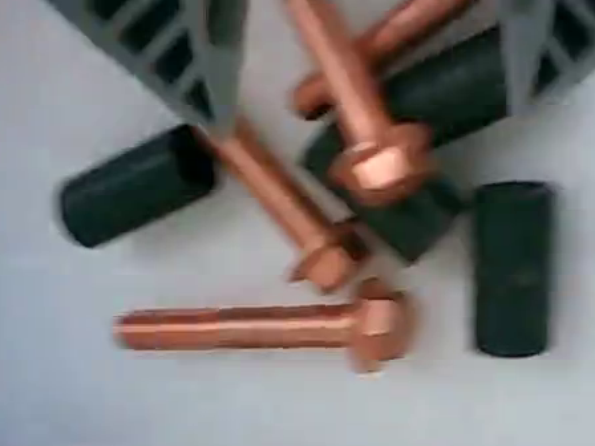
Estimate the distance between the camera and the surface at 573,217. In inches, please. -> 9.0 inches
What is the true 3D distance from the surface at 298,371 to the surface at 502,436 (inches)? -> 3.3 inches
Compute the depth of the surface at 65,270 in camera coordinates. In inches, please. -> 9.2 inches
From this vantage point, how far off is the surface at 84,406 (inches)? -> 8.9 inches
